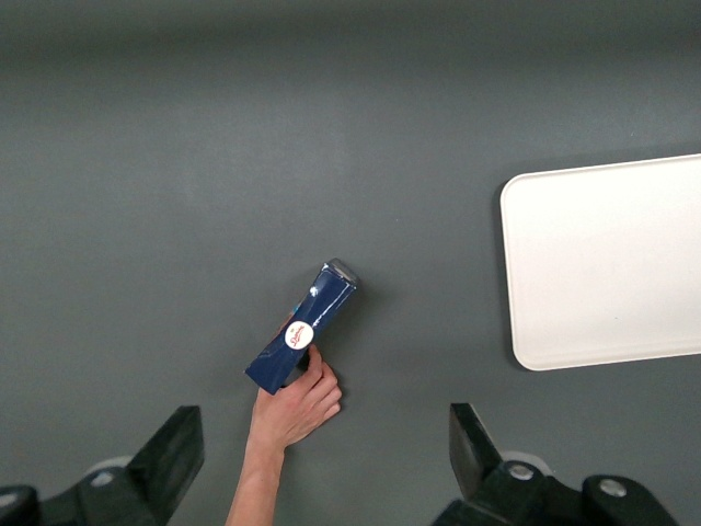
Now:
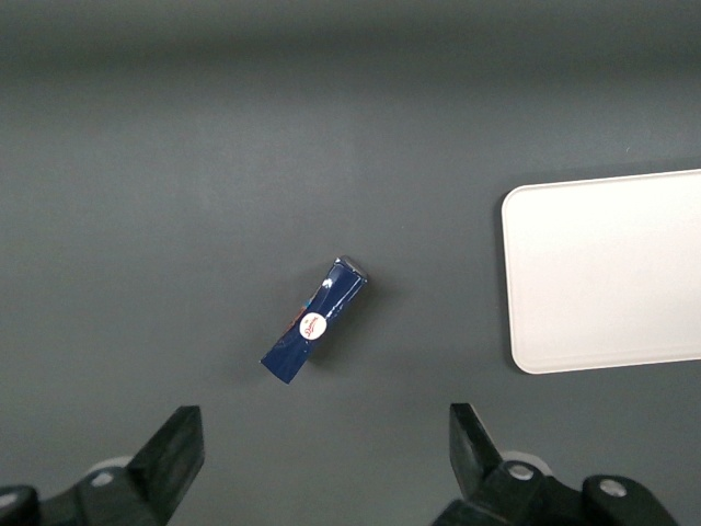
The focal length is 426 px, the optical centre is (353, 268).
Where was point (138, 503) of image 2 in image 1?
on the gripper
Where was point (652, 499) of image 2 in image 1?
on the gripper
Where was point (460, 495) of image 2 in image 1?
on the gripper
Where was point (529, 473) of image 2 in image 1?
on the gripper
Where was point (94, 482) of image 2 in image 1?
on the gripper
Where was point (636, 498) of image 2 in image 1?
on the gripper
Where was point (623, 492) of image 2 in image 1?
on the gripper
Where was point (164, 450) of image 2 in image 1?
on the gripper
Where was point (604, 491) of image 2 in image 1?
on the gripper
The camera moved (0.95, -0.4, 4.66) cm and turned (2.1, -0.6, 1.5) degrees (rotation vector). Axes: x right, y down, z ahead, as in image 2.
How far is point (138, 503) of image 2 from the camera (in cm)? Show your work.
In image 1: it moves with the camera, so can't triangulate
Estimated depth ≈ 8.8 cm
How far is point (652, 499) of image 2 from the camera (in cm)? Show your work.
In image 1: it moves with the camera, so can't triangulate
Estimated depth ≈ 9.2 cm
